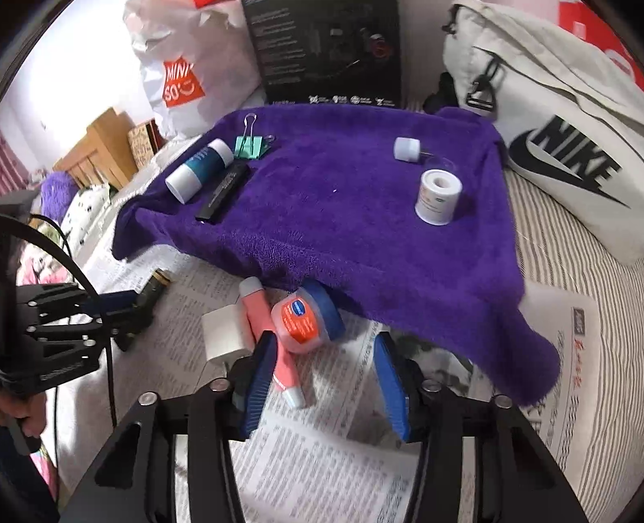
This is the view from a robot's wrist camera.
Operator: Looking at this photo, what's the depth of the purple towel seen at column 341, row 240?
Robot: 17.4 cm
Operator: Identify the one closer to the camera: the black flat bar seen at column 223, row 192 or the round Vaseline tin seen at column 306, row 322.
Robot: The round Vaseline tin
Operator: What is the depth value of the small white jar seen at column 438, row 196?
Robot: 15.0 cm
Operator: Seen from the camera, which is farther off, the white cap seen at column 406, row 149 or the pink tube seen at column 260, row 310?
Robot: The white cap
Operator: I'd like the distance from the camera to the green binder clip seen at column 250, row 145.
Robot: 25.3 cm
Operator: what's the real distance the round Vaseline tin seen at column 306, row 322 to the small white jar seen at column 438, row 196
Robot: 11.6 cm
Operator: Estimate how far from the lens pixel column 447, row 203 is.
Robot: 15.3 cm
